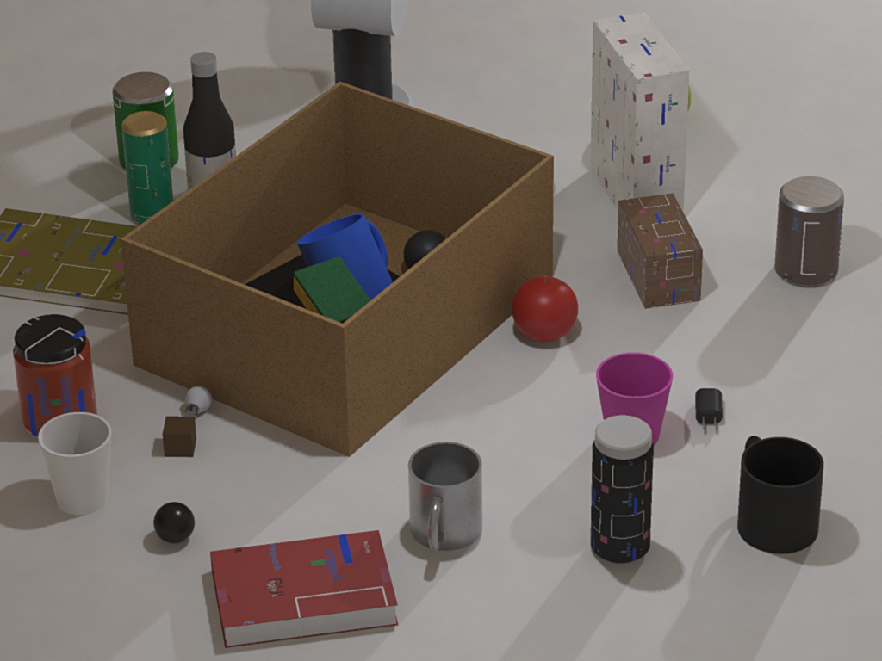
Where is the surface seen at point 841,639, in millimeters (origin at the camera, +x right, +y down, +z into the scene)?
(393, 304, 2760)

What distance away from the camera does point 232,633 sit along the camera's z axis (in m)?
2.76

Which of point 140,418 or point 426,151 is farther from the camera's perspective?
point 426,151

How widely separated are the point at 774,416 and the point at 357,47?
75.3 cm

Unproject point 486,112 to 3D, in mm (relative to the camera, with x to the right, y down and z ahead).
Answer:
(58, -278, 3580)

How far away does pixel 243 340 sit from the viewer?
9.889ft

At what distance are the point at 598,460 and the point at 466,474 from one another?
0.570 ft

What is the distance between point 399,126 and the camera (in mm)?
3286

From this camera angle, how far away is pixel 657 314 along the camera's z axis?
10.540 feet

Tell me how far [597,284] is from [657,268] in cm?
9.7

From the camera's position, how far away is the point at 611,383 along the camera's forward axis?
302.1 cm

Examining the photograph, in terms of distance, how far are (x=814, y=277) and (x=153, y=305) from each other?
763 mm

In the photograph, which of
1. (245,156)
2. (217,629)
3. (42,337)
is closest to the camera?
(217,629)

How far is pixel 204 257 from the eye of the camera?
10.460ft

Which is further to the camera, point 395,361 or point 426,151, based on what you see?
point 426,151

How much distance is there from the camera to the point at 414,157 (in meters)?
3.30

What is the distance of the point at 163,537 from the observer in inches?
113.28
